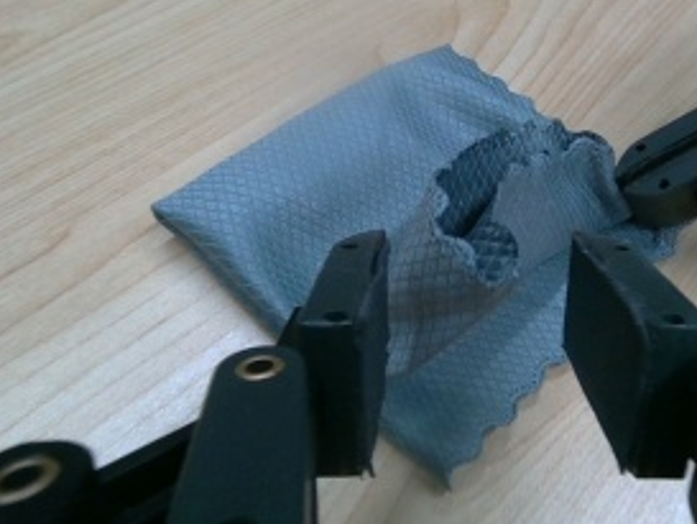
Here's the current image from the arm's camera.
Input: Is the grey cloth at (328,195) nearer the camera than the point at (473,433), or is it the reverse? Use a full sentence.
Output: For the grey cloth at (328,195) versus the point at (473,433), closer to the camera is the point at (473,433).
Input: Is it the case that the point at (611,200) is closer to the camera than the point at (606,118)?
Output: yes
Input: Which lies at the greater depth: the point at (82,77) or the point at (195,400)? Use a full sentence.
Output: Between the point at (82,77) and the point at (195,400), the one lying at greater depth is the point at (82,77).
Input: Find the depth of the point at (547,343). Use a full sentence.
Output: The camera sees the point at (547,343) at a depth of 5.9 inches.
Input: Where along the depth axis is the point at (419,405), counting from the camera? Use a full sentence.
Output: In camera coordinates, the point at (419,405) has a depth of 5.3 inches.
